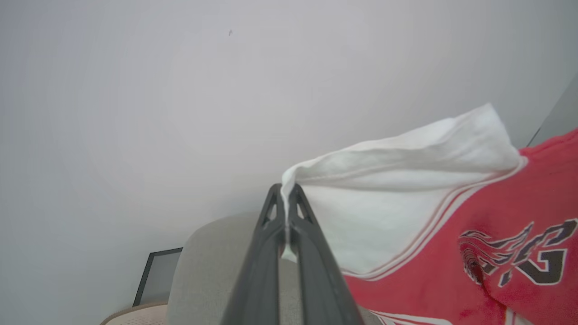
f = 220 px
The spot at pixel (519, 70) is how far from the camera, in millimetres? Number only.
446
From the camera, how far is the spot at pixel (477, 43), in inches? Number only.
16.2
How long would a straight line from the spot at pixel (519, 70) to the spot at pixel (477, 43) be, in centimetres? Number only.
14.0
